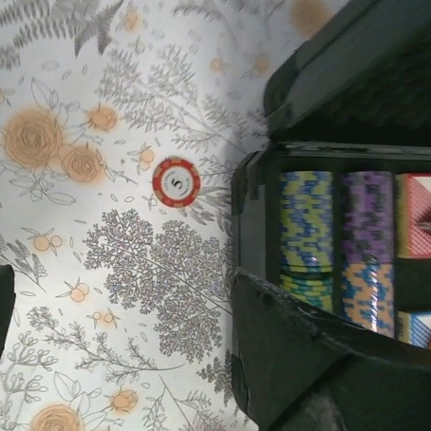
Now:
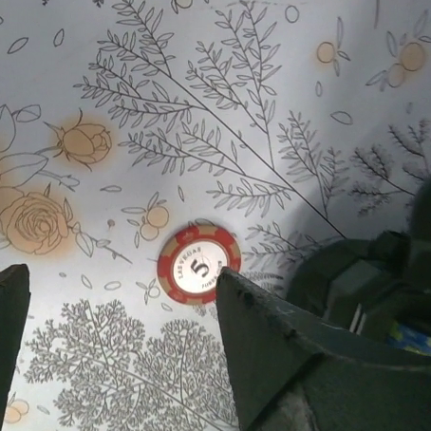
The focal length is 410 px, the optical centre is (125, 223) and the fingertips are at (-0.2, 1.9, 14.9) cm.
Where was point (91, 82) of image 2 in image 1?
[102, 88]
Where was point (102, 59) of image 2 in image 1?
[106, 77]
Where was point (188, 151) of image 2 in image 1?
[157, 119]
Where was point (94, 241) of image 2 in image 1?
[115, 172]
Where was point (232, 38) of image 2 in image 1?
[167, 62]
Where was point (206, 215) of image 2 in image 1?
[174, 153]
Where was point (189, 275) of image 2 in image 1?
[171, 188]
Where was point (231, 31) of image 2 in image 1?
[166, 59]
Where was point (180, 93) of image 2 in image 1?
[147, 90]
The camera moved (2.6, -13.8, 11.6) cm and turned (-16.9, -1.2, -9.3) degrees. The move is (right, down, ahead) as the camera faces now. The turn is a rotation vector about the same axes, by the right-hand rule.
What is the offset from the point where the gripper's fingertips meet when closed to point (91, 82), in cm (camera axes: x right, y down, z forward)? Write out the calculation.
Match in image 1: (102, 88)
Lens distortion: small
With the camera's turn undone = (102, 88) rotated by (16.9, 1.2, 9.3) degrees = (144, -66)
Parallax in y = -66 - 82 = -148 px
Pixels from centre = -66 - 223 = -289 px
Depth = (focal length * move down - pixels from centre * move ahead) / parallax = (410 * (-13.8) - (-289) * 11.6) / (-148) = (-5658 - (-3352.4)) / (-148) = -2305.6 / (-148) = 15.6 cm
Right of the camera = (x - centre x) * depth / focal length = (91 - 125) * 15.6 / 410 = -1.3 cm
Down from the camera = (y - centre y) * depth / focal length = (82 - 223) * 15.6 / 410 = -5.4 cm
From the fingertips = (right, down, depth) - fingertips = (-1.3, -5.4, 15.6) - (-0.2, 1.9, 14.9) = (-1.1, -7.3, 0.7) cm
Between the fingers? no
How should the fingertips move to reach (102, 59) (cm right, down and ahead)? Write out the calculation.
Match in image 1: (106, 77)
Lens distortion: small
With the camera's turn undone = (106, 77) rotated by (16.9, 1.2, 9.3) degrees = (151, -80)
Parallax in y = -80 - 59 = -139 px
Pixels from centre = -80 - 223 = -303 px
Depth = (focal length * move down - pixels from centre * move ahead) / parallax = (410 * (-13.8) - (-303) * 11.6) / (-139) = (-5658 - (-3514.8)) / (-139) = -2143.2 / (-139) = 15.4 cm
Right of the camera = (x - centre x) * depth / focal length = (102 - 125) * 15.4 / 410 = -0.9 cm
Down from the camera = (y - centre y) * depth / focal length = (59 - 223) * 15.4 / 410 = -6.2 cm
From the fingertips = (right, down, depth) - fingertips = (-0.9, -6.2, 15.4) - (-0.2, 1.9, 14.9) = (-0.7, -8.1, 0.5) cm
Between the fingers? no
